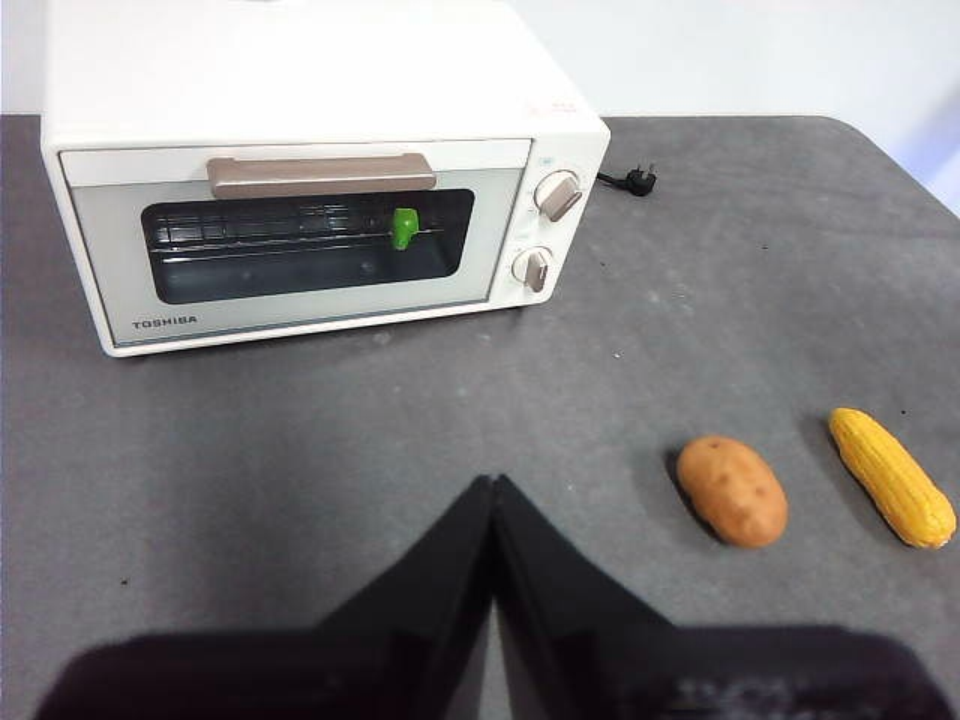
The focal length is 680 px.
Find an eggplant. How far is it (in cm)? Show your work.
Pixel: (404, 228)
Opposite edges: (405, 207), (405, 248)
Span in the image = 248 - 207 = 41 px
True span ≈ 3.2 cm
Depth = focal length × true span / span in the image = 680 × 3.2 / 41 = 53.1 cm
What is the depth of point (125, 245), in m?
0.424
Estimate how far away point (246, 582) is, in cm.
43.5
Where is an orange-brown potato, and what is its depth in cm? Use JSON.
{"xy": [731, 491], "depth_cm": 49.8}
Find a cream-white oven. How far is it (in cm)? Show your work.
Pixel: (324, 164)
Opposite edges: (51, 177), (593, 177)
Span in the image = 593 - 51 = 542 px
True span ≈ 35.1 cm
Depth = focal length × true span / span in the image = 680 × 35.1 / 542 = 44.0 cm
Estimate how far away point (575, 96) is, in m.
0.512
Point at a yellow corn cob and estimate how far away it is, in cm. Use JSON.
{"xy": [891, 474], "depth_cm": 56.0}
